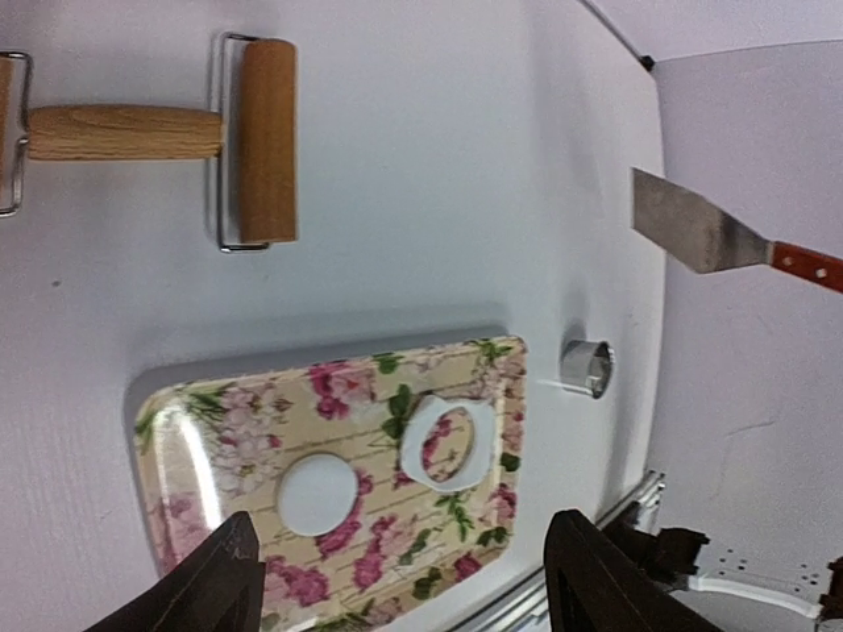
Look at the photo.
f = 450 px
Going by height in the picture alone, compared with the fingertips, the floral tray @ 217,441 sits higher.
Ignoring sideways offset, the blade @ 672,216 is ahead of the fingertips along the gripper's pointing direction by 29.9cm.
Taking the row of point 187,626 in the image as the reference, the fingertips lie above it.
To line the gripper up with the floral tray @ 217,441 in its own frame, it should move 10.0cm left and 6.5cm down.
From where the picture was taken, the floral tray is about 21.0cm away.
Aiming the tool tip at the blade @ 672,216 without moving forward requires 23.9cm right and 0.9cm up.
